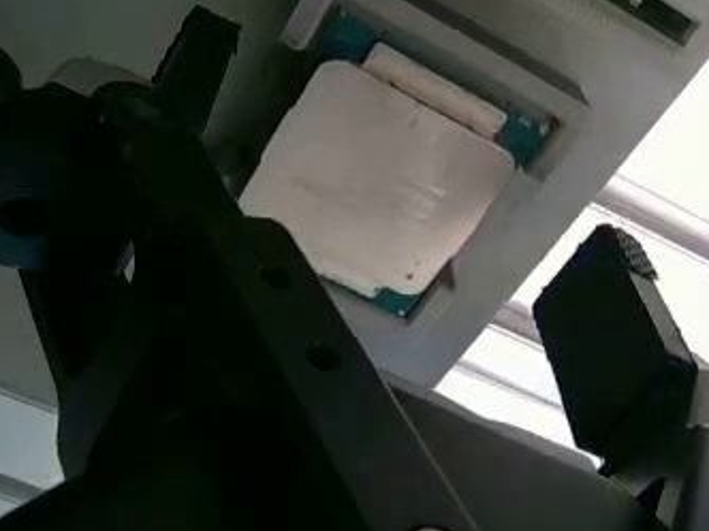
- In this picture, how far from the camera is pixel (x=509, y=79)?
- Its depth is about 15.2cm.
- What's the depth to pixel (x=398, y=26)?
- Maybe 14.6cm.
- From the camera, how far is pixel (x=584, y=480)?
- Looks like 9.4cm.
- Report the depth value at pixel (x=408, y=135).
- 15.5cm.
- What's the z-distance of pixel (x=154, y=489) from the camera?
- I'd say 7.1cm.
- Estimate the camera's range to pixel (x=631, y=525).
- Somewhere near 9.1cm.
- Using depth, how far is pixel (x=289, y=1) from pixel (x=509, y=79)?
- That's roughly 4.3cm.
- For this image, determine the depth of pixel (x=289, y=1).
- Pixel (x=289, y=1) sits about 15.5cm away.
